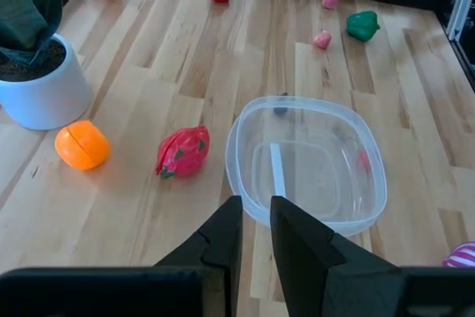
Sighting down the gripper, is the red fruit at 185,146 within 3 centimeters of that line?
No.
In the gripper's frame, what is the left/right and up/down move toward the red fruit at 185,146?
Left: 6.4 centimeters / down: 3.2 centimeters.
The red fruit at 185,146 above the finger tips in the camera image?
Yes.
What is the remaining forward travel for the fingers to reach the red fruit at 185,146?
19.3 centimeters.
